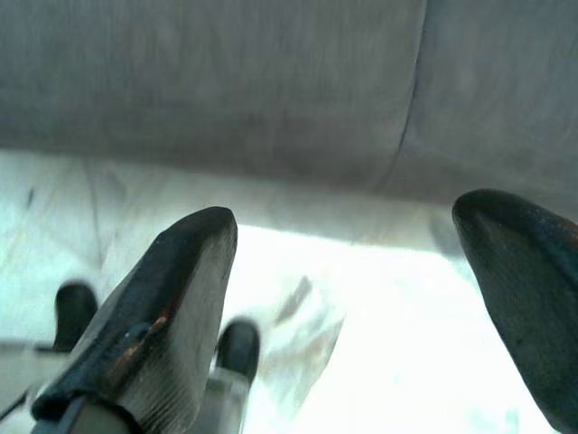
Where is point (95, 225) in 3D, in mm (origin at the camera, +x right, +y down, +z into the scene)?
(-352, 29, 660)

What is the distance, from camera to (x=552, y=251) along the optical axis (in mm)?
66

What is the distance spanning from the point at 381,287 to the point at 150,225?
1.422ft

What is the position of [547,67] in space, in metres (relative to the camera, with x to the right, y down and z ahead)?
(0.189, -0.104, 0.272)

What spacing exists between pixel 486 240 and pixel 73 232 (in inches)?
28.27

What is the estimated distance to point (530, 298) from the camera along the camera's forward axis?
7.2 centimetres

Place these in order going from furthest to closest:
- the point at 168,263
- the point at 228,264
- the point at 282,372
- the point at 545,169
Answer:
the point at 282,372 → the point at 545,169 → the point at 228,264 → the point at 168,263

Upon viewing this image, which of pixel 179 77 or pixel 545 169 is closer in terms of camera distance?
pixel 179 77

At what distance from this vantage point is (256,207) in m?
0.68

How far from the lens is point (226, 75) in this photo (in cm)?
26.7

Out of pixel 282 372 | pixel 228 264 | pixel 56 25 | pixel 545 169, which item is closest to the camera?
pixel 228 264

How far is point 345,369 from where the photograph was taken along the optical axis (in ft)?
2.09

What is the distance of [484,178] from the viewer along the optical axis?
32.5cm

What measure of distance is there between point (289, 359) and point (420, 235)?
0.33 metres

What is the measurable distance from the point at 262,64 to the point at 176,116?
3.11 inches

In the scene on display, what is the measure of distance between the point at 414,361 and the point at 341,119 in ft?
1.71

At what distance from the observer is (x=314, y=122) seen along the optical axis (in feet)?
0.95

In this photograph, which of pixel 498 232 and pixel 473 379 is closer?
pixel 498 232

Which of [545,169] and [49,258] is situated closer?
[545,169]

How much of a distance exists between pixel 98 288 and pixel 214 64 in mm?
526

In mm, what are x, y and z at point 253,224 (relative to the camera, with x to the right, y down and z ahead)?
(-69, 28, 676)

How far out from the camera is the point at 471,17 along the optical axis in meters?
0.27

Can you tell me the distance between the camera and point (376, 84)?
281 millimetres
